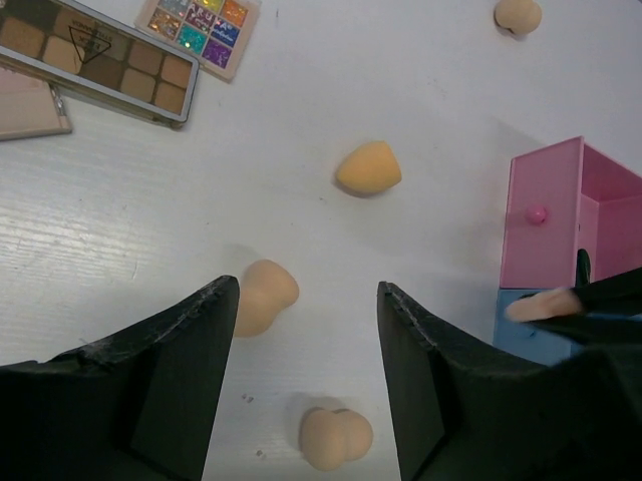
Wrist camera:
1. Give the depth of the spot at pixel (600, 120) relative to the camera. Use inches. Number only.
21.1
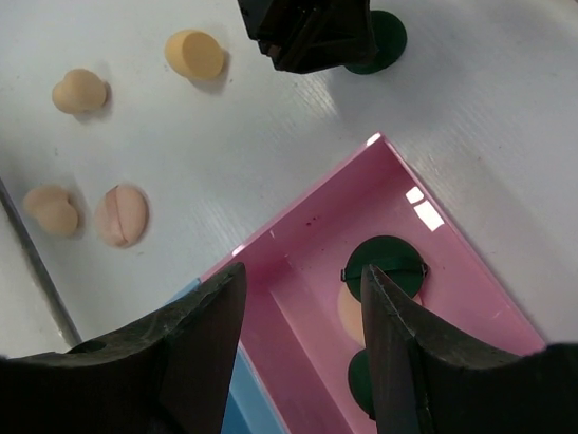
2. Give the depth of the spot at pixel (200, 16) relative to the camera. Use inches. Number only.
15.4
